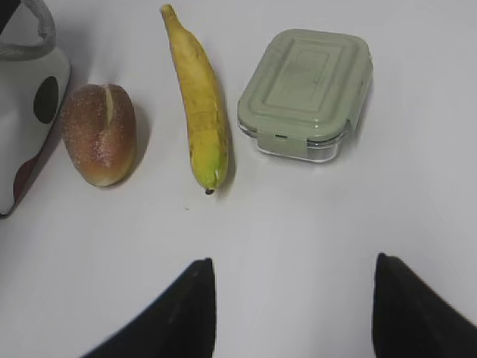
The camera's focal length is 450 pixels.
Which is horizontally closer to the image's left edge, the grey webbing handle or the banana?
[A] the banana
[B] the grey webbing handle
B
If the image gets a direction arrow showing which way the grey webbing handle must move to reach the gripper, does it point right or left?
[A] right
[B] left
A
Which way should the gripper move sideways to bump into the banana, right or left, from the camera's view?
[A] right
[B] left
B
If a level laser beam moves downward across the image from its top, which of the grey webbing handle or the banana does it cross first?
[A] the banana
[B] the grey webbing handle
B
